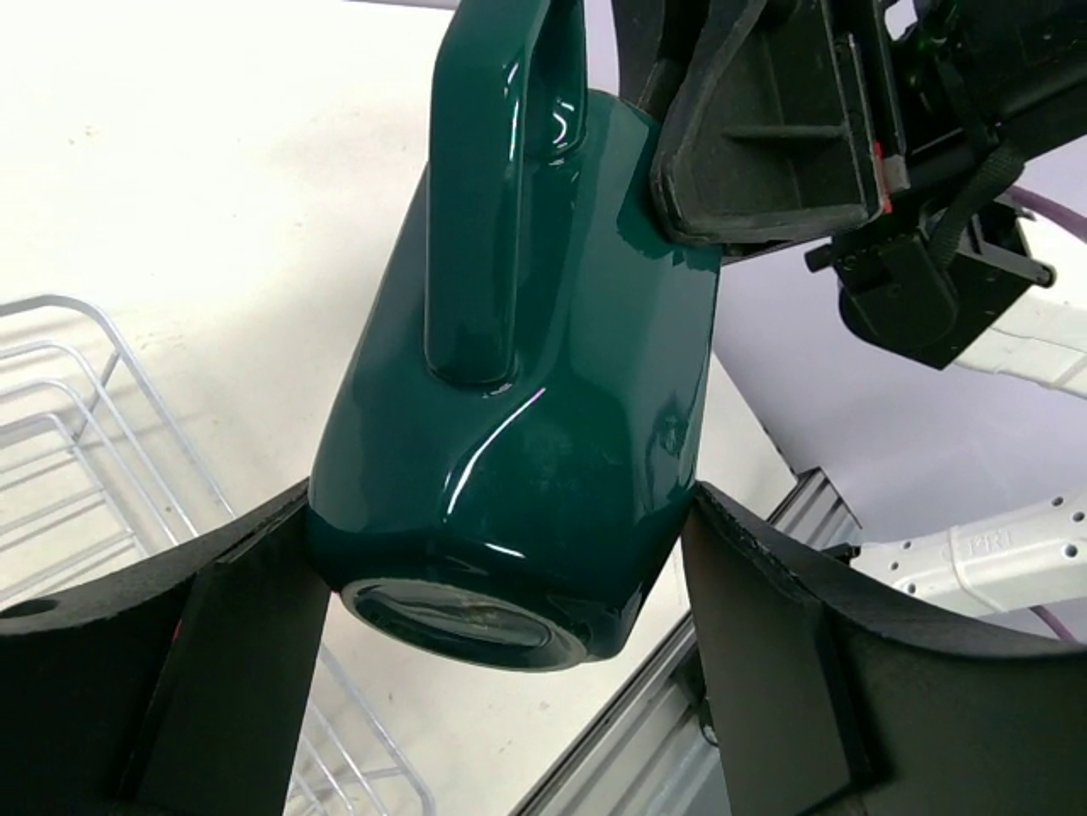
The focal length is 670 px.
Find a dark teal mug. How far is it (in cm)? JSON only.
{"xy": [503, 483], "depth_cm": 10.6}
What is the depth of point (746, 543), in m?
0.106
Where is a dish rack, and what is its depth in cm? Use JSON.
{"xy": [107, 485], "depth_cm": 38.2}
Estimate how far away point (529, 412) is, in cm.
10.9
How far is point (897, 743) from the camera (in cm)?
6.1
